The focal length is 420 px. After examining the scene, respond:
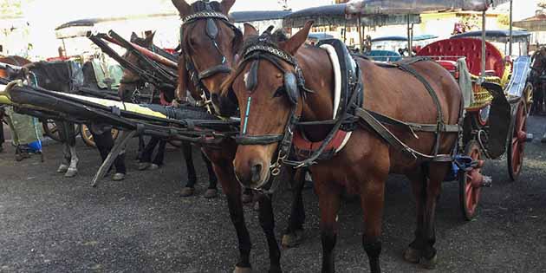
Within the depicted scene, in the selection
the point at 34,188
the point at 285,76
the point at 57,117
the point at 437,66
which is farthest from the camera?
the point at 34,188

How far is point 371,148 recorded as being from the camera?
252 cm

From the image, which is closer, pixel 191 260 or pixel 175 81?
pixel 191 260

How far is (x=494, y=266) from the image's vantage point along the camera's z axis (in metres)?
3.32

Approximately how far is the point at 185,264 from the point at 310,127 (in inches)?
77.5

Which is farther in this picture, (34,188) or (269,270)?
(34,188)

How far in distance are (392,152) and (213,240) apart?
2093 mm

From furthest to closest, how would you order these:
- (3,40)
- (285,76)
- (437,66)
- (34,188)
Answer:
(3,40)
(34,188)
(437,66)
(285,76)

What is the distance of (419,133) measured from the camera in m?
2.98

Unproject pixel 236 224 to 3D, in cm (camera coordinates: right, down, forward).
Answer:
(-31, 73, 348)

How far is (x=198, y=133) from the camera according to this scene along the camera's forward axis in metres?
3.10

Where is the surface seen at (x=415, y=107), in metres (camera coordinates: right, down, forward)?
(1.01, -0.21, 2.94)

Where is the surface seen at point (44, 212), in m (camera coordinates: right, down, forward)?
(-2.83, 0.95, 5.18)

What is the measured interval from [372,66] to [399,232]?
195cm

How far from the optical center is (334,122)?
2324mm

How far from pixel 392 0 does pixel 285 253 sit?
297cm

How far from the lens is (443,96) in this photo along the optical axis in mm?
3348

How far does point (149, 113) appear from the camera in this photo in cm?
306

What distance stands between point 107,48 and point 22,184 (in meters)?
3.70

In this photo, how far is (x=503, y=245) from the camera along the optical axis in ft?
12.0

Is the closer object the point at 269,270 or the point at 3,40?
the point at 269,270

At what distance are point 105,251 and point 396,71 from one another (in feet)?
10.3

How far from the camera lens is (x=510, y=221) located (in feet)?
13.7
